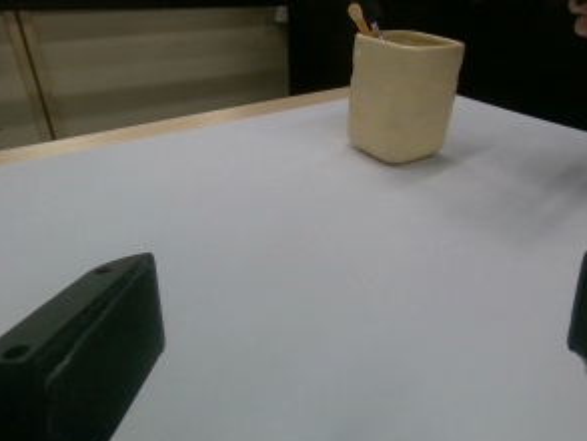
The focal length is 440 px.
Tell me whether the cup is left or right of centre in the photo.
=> Right.
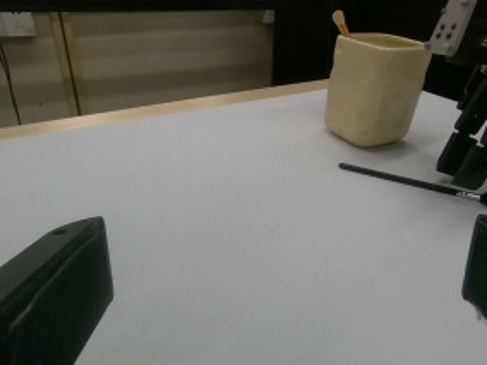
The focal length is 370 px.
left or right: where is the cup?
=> Right.
